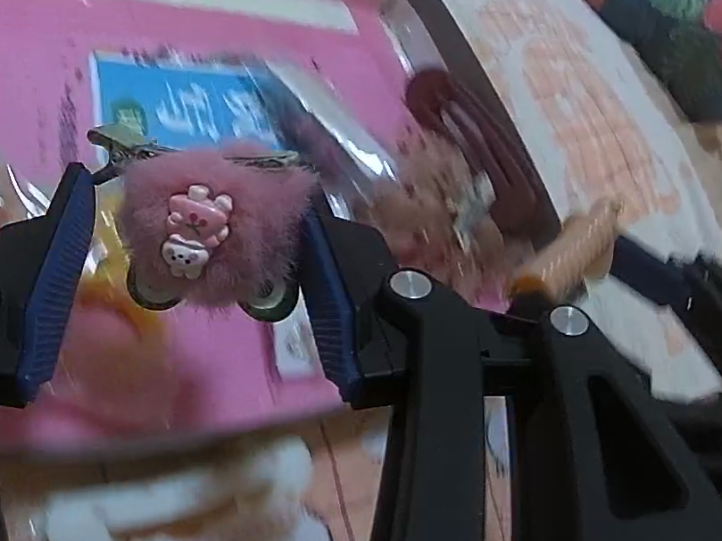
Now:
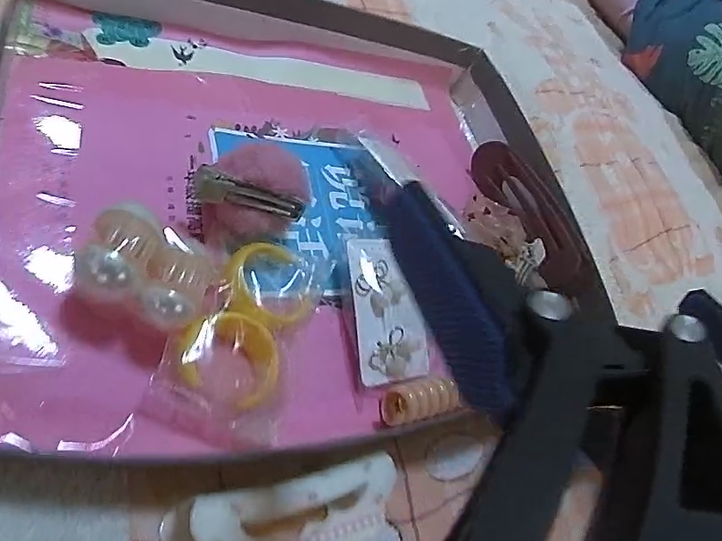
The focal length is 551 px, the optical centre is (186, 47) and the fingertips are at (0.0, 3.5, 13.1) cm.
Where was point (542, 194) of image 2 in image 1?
[488, 124]
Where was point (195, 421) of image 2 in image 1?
[62, 404]
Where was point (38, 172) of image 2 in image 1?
out of view
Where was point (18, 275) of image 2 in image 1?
out of view
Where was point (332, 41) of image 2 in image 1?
out of view
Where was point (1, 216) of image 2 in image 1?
out of view
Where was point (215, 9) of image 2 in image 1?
out of view
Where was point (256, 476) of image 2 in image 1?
[144, 470]
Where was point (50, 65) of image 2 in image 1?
out of view
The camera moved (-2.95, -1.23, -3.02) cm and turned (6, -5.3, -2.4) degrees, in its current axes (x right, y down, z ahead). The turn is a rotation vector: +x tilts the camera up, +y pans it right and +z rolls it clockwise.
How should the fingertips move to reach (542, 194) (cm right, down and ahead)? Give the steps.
In image 1: (488, 124)
Lens distortion: too large to triangulate
Depth ≈ 26.0 cm
Right of the camera ≈ 20.4 cm
Down from the camera ≈ 8.4 cm
From the fingertips = (right, down, depth) − fingertips = (20.4, 8.4, 26.0) − (0.0, 3.5, 13.1) = (20.4, 4.9, 12.9) cm
If I closed now, would that point be between the fingertips? no
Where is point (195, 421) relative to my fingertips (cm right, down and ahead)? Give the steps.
In image 1: (62, 404)
Lens distortion: too large to triangulate
Depth ≈ 14.8 cm
Right of the camera ≈ 0.3 cm
Down from the camera ≈ 12.1 cm
From the fingertips = (right, down, depth) − fingertips = (0.3, 12.1, 14.8) − (0.0, 3.5, 13.1) = (0.3, 8.6, 1.7) cm
If I closed now, would that point be between the fingertips? no
